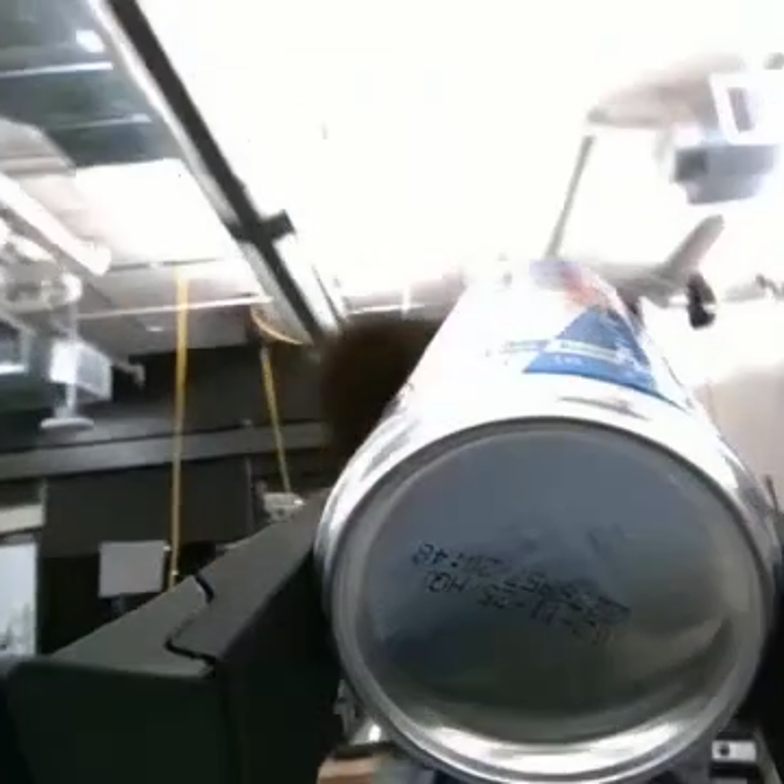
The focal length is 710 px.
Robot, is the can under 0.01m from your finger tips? no
